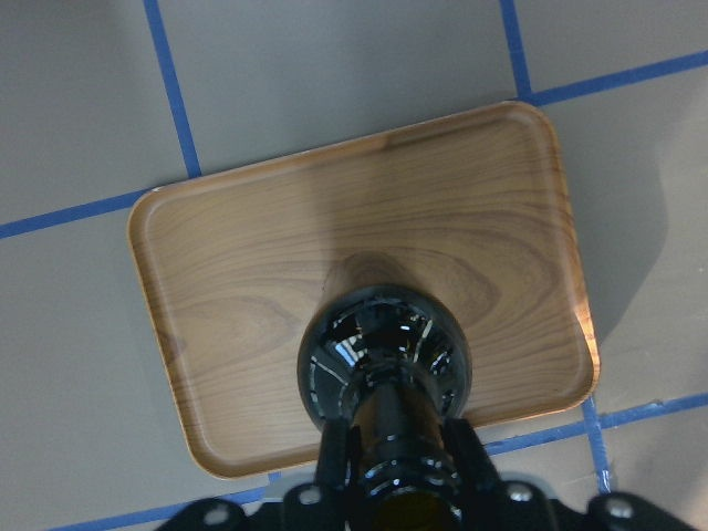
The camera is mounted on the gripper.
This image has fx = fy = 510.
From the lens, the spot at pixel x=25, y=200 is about 37.9 cm away.
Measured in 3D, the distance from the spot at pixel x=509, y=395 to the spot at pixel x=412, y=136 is 20.1 cm.
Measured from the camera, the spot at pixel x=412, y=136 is 36.1 cm away.
